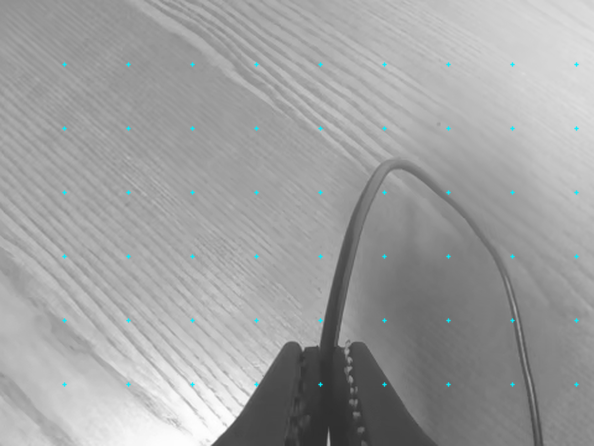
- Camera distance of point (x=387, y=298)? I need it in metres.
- Approximately 0.240 m
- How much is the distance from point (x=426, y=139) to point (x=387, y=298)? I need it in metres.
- Approximately 0.112 m
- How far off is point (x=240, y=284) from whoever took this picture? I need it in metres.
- Approximately 0.249 m
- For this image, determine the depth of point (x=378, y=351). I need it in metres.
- Approximately 0.231 m
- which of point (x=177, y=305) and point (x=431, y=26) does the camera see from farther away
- Point (x=431, y=26)
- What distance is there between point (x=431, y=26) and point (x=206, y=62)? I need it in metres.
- Approximately 0.170 m
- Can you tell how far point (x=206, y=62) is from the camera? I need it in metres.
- Approximately 0.301 m
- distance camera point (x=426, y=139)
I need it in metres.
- Approximately 0.269 m
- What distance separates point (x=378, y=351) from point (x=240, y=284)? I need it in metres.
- Approximately 0.091 m
